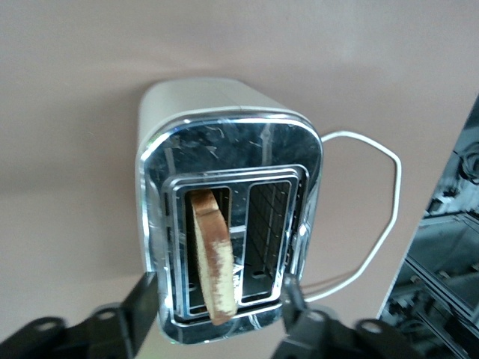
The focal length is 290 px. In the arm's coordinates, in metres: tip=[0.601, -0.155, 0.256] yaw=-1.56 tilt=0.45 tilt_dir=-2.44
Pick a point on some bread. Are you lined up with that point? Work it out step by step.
Bread: pixel (212, 258)
Spot straight below the gripper: (204, 233)
Gap right in the image ≈ 0.004 m
Gap up in the image ≈ -0.018 m
Image right, in the arm's axes = (cos(yaw), sin(yaw)) = (cos(-1.56), sin(-1.56)) = (0.011, -1.000)
Image up, in the arm's axes = (-sin(yaw), cos(yaw)) = (1.000, 0.011)
Move = gap right * image right + gap up * image up = 0.004 * (0.011, -1.000) + (-0.018) * (1.000, 0.011) = (-0.018, -0.004) m
Target = tip + move = (0.601, -0.155) + (-0.018, -0.004) = (0.583, -0.159) m
Distance to move = sqrt((-0.018)^2 + (-0.004)^2) = 0.018 m
Lined up (within 0.02 m)? 0.018 < 0.02, so yes
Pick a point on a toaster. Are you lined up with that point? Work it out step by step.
Toaster: pixel (224, 143)
Spot straight below the gripper: (204, 233)
Gap right in the image ≈ 0.023 m
Gap up in the image ≈ 0.060 m
Image right, in the arm's axes = (cos(yaw), sin(yaw)) = (cos(-1.56), sin(-1.56)) = (0.011, -1.000)
Image up, in the arm's axes = (-sin(yaw), cos(yaw)) = (1.000, 0.011)
Move = gap right * image right + gap up * image up = 0.023 * (0.011, -1.000) + 0.060 * (1.000, 0.011) = (0.060, -0.022) m
Target = tip + move = (0.601, -0.155) + (0.060, -0.022) = (0.661, -0.177) m
Distance to move = sqrt(0.060^2 + (-0.022)^2) = 0.064 m
Lined up (within 0.02 m)? 0.064 >= 0.02, so no
